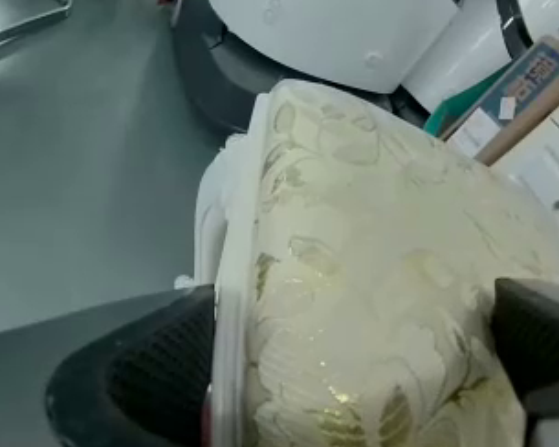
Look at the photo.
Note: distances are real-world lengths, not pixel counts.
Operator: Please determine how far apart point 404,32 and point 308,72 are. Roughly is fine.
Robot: 26 centimeters
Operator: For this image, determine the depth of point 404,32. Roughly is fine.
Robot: 50 centimeters
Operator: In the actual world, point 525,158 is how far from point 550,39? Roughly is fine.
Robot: 33 centimeters
